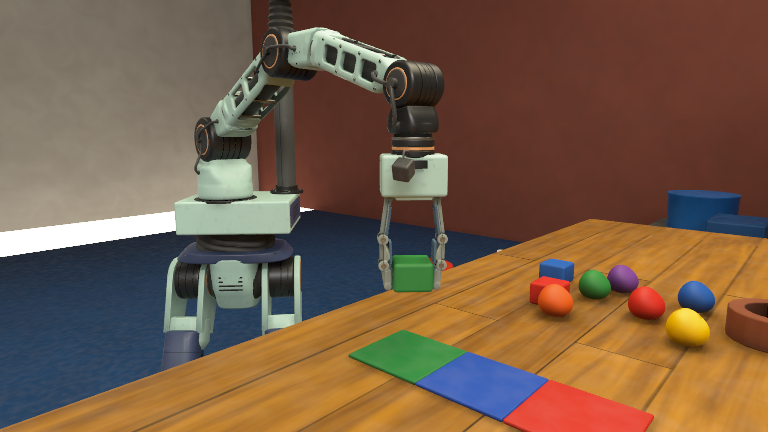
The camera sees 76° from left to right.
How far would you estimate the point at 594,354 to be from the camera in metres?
0.760

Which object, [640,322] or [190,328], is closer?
[640,322]

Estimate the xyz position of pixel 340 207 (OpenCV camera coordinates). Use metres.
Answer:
(-0.645, -0.126, 7.356)

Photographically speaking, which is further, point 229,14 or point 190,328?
point 229,14

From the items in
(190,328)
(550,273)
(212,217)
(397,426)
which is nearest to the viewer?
(397,426)

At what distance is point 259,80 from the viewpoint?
980 millimetres

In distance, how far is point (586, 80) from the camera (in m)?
4.781

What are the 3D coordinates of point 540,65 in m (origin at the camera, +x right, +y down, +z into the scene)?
(1.598, -1.536, 5.065)

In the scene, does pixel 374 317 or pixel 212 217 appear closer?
pixel 374 317

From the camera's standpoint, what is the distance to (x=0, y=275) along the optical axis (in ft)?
13.845

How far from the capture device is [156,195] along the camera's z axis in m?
7.399

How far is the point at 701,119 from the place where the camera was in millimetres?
4195

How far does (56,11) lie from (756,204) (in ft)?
25.764

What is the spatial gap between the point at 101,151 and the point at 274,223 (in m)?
6.708

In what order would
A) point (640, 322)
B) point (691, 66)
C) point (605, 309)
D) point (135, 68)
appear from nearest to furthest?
point (640, 322) → point (605, 309) → point (691, 66) → point (135, 68)

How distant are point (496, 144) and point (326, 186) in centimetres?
293.3

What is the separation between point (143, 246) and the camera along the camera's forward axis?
207.91 inches

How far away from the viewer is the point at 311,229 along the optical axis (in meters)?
6.181

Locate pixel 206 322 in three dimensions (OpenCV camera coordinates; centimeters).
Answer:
(-46.8, 28.1, 130.7)

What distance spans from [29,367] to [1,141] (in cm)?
467.9

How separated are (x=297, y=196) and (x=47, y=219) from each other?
6.504 m

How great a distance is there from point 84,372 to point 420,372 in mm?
2468

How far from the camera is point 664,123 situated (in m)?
4.383
